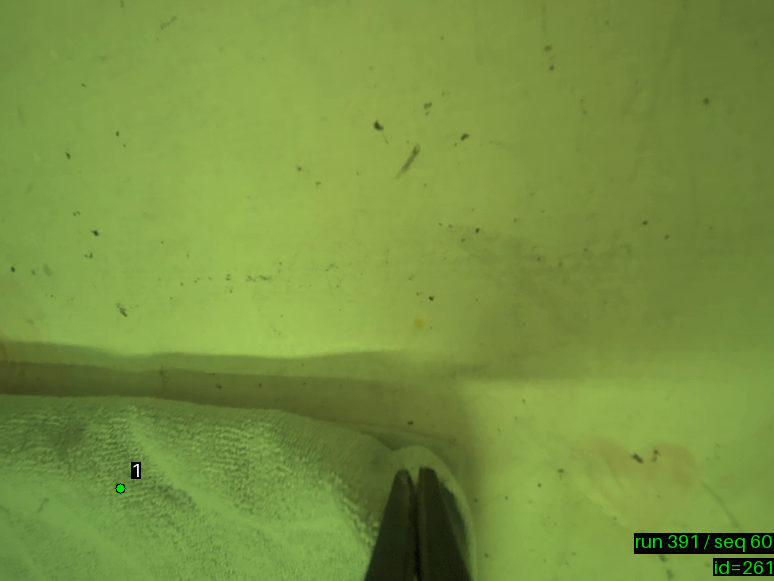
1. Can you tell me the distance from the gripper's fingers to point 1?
about 125 millimeters
